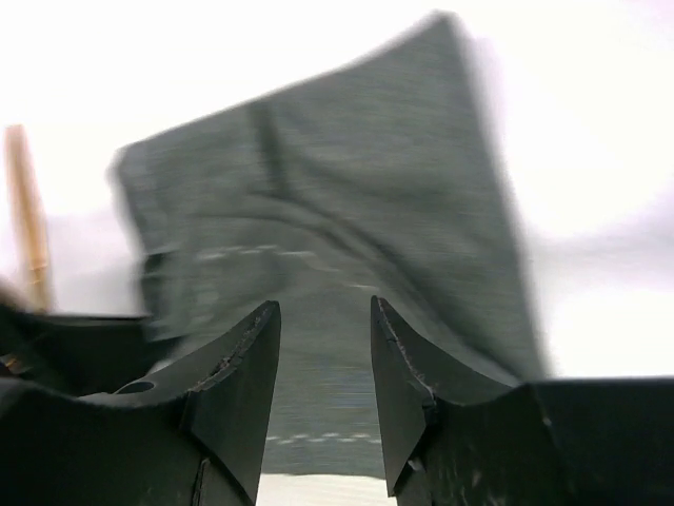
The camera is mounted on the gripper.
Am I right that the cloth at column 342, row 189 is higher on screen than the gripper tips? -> yes
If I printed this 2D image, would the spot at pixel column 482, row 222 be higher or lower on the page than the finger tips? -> higher
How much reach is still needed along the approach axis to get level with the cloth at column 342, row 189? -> 0.107 metres
